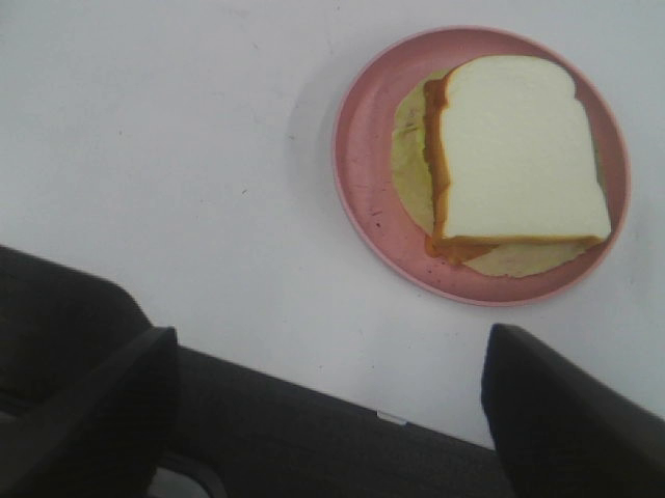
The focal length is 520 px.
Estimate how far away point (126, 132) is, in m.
0.379
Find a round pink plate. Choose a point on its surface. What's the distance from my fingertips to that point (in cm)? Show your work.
Where the fingertips would meet: pixel (333, 364), depth: about 12.0 cm
Round pink plate: pixel (377, 215), depth: about 36.7 cm
Ahead = object depth - fingertip depth = 36.7 - 12.0 = 24.7 cm
Right of the fingertips: about 3.2 cm
Down from the fingertips: about -4.1 cm
Distance = sqrt(ahead^2 + right^2 + down^2) = sqrt(24.7^2 + 3.2^2 + (-4.1)^2) = 25.2 cm
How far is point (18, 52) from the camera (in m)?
0.391
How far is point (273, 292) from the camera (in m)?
0.352
